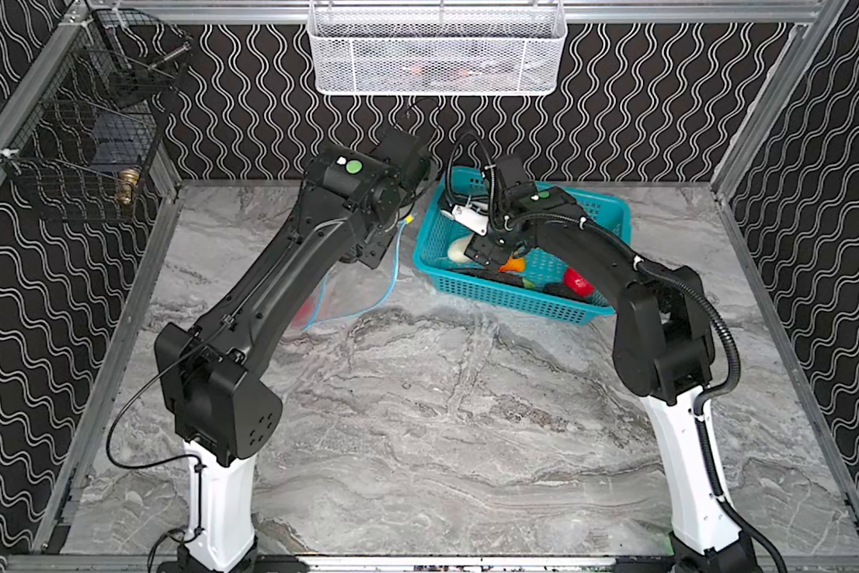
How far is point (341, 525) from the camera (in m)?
0.819
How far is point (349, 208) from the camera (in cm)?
54.7
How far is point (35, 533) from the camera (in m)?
0.845
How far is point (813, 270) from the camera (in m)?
0.974
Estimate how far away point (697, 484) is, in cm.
64.3
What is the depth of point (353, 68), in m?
0.900
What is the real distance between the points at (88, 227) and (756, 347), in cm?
115.0
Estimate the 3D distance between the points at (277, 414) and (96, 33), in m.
0.739
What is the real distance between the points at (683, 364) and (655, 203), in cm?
65.1
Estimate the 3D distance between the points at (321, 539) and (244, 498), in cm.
24.0
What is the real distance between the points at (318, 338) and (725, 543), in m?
0.648
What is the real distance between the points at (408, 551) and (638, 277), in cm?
48.9
